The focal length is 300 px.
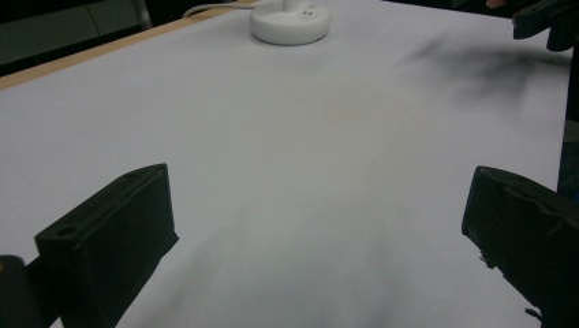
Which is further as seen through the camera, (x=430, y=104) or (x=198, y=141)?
(x=430, y=104)

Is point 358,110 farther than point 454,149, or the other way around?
point 358,110

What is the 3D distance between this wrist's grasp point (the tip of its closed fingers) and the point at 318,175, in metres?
0.108

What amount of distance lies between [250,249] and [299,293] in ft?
0.128

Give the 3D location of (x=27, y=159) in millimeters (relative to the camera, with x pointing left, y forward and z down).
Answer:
(214, 241, -4)

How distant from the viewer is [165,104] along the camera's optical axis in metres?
0.300

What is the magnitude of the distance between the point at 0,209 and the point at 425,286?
276 mm

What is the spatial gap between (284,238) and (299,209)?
2.4 cm

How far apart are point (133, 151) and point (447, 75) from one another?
332 millimetres

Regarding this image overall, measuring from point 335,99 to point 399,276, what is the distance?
0.189 metres

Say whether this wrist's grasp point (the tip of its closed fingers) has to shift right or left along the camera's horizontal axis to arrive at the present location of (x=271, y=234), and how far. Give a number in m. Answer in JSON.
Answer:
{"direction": "left", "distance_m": 0.021}

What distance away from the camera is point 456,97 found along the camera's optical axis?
11.72 inches

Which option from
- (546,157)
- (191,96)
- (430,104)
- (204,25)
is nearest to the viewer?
(546,157)

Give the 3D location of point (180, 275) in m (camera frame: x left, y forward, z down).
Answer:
(0.061, 0.164, 0.062)

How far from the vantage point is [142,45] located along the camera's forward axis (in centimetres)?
41.9

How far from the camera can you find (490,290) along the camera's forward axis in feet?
0.508

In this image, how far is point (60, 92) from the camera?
12.73 inches

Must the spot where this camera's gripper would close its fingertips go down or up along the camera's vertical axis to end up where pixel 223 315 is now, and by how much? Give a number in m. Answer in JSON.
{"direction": "down", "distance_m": 0.068}

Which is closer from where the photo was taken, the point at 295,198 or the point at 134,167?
the point at 295,198

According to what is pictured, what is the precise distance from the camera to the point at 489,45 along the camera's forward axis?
0.393 metres

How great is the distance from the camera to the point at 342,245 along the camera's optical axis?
17.7 cm

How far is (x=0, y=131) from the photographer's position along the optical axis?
0.271 meters

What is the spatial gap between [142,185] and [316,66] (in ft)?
1.036

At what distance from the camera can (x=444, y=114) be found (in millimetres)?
277

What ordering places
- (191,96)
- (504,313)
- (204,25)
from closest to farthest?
(504,313) → (191,96) → (204,25)

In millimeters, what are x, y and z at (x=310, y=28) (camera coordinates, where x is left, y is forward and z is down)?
(-28, 394, -182)

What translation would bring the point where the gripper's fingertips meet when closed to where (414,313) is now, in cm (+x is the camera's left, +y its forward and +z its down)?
(-5.3, 3.4, 6.7)
